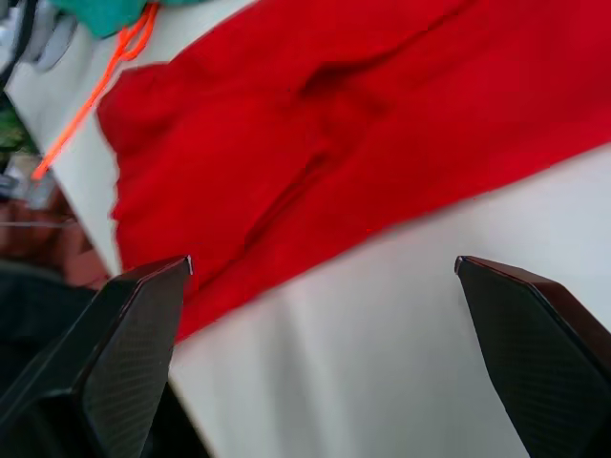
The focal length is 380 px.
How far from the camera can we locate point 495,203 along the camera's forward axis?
4.74 inches

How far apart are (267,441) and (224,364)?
0.040 metres

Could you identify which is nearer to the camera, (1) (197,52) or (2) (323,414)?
(2) (323,414)

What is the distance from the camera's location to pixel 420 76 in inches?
5.84

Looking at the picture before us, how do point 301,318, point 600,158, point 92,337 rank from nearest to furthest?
point 92,337 → point 600,158 → point 301,318

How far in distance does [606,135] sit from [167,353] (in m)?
0.132

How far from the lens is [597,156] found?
110 millimetres

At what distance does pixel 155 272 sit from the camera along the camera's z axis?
79 millimetres

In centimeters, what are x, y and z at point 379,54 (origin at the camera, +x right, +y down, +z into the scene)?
(3.1, -7.3, 15.8)

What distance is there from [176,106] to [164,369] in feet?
0.539

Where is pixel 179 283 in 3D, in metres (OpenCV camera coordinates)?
(-0.031, 0.014, 0.092)

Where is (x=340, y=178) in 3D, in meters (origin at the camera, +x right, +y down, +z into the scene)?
(0.013, -0.018, 0.145)

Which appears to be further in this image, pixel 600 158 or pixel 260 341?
pixel 260 341

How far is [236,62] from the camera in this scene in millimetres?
197

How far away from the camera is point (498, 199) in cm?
12.0

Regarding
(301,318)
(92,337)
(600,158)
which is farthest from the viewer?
(301,318)

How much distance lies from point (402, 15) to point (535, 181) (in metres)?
0.091

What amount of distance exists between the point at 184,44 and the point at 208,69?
3.39 inches

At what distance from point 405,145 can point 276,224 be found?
0.200ft

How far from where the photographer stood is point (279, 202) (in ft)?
0.523

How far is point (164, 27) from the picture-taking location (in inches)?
11.59

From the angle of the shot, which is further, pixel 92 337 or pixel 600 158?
pixel 600 158

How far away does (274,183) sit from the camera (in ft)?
0.523
